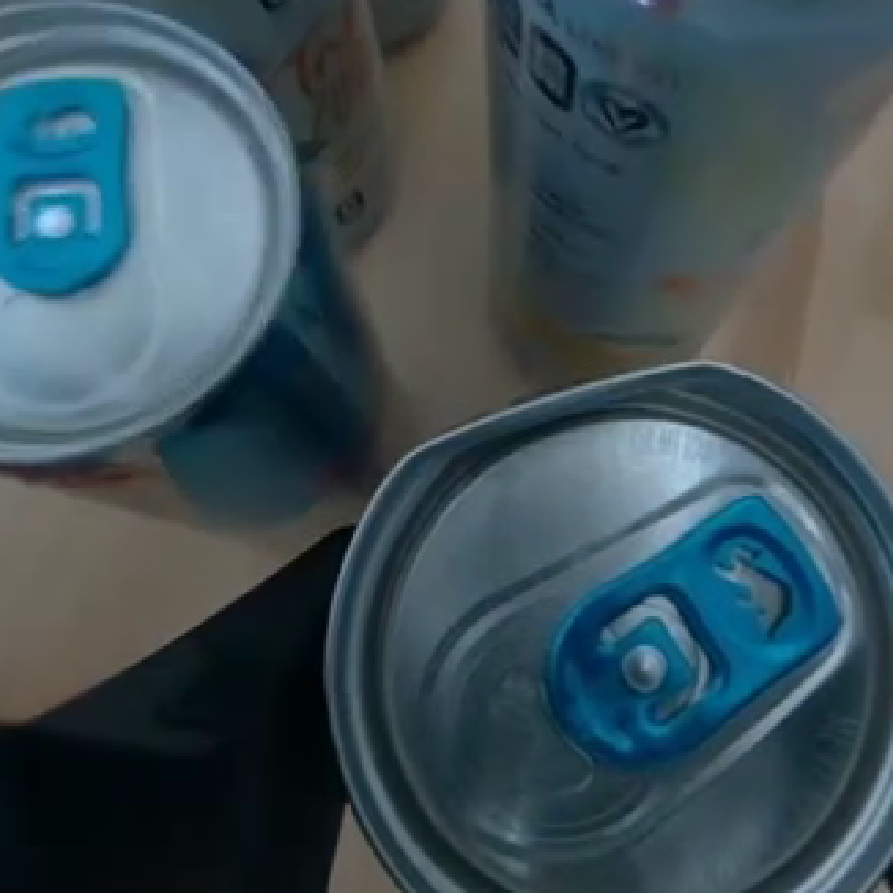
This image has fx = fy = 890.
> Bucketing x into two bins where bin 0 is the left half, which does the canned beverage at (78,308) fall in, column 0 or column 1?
Column 0
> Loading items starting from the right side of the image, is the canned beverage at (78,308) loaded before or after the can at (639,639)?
After
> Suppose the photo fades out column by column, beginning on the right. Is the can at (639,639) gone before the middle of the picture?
Yes
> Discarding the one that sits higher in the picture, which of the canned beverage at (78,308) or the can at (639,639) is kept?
The can
